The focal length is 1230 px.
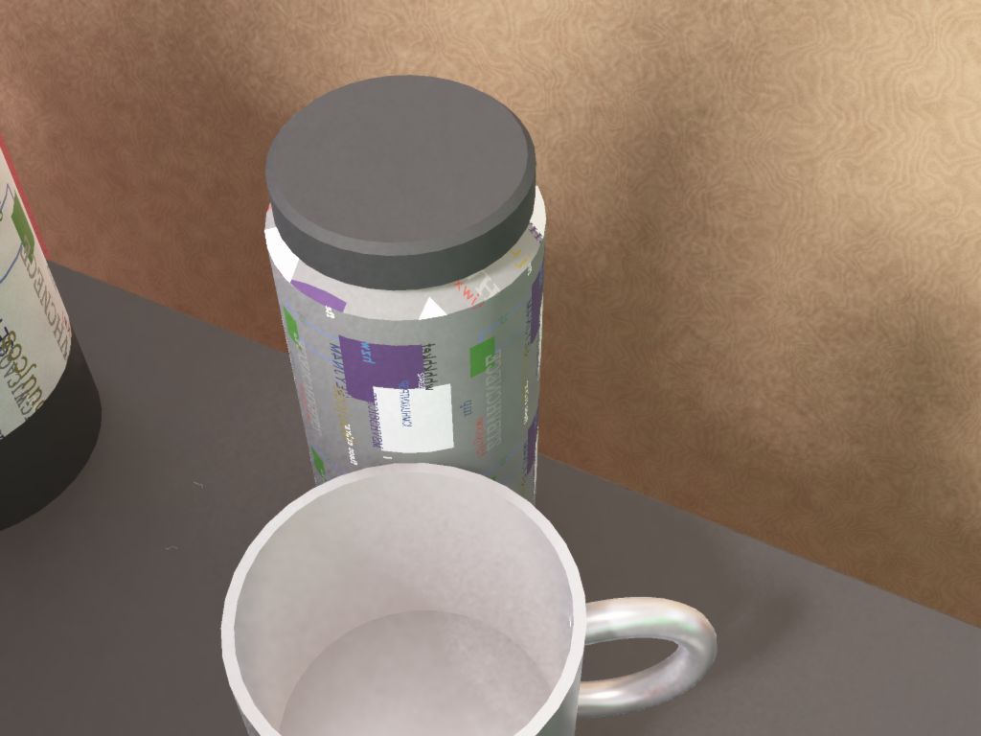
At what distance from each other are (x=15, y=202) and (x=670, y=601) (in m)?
0.21

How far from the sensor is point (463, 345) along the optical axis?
0.29m

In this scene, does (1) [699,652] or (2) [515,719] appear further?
(2) [515,719]

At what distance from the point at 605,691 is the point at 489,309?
0.389ft

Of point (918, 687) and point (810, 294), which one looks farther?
point (810, 294)

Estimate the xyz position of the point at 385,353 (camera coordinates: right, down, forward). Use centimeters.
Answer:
(-2.5, -0.3, 28.9)

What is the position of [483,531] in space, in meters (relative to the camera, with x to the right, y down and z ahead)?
(-0.002, 0.044, 0.333)

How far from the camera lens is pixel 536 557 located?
32.1 centimetres

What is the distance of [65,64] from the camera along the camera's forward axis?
0.98 meters

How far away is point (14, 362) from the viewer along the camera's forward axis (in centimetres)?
36.3

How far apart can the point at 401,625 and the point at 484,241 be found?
14.7 cm

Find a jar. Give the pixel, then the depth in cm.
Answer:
[411,278], 27.4 cm

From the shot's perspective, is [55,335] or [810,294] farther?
[810,294]

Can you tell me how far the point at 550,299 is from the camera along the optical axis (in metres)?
0.92

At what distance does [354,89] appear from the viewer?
0.30 m

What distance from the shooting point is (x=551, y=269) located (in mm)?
891

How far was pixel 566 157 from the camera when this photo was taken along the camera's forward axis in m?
0.81

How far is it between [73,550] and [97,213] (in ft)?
2.58
